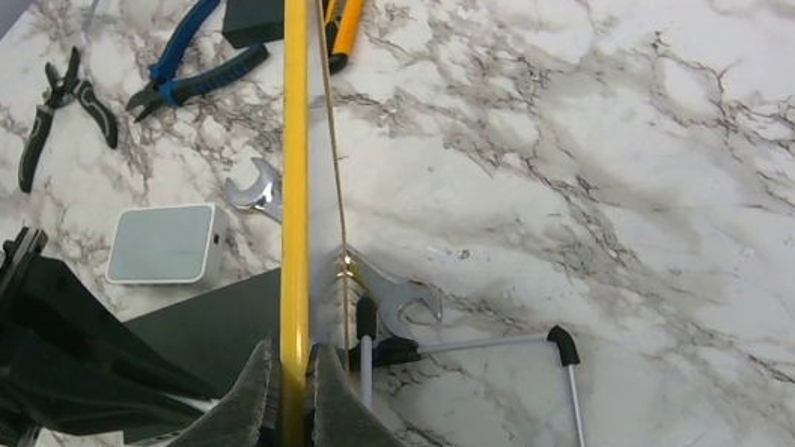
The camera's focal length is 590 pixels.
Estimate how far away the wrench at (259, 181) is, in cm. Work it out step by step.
Actual span ~ 4.6 cm
Endpoints: (250, 209), (267, 159)
Apparent span = sqrt((267 - 250)**2 + (209 - 159)**2) = 53 px
Depth = focal length * actual span / apparent span = 590 * 4.6 / 53 = 51.2 cm
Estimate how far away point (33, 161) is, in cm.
62.7
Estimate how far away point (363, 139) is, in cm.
48.0
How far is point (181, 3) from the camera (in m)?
0.62
